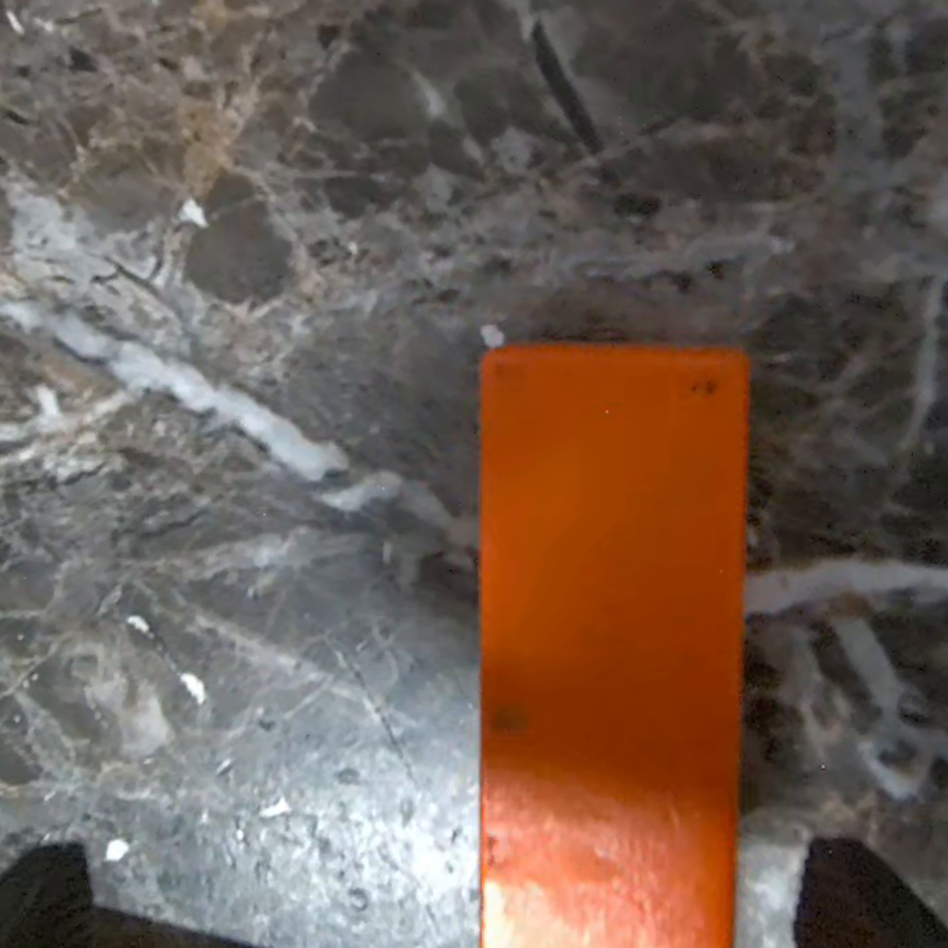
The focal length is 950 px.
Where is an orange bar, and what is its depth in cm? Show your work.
Pixel: (608, 426)
Opposite edges: (482, 754), (738, 756)
Size in the image = √((738 − 482)² + (756 − 754)²) = 256 px
Physical size ≈ 2.9 cm
Distance = focal length × physical size / size in the image = 950 × 2.9 / 256 = 10.8 cm
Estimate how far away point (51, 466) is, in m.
0.144
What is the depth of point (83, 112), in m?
0.138
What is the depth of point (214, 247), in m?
0.133
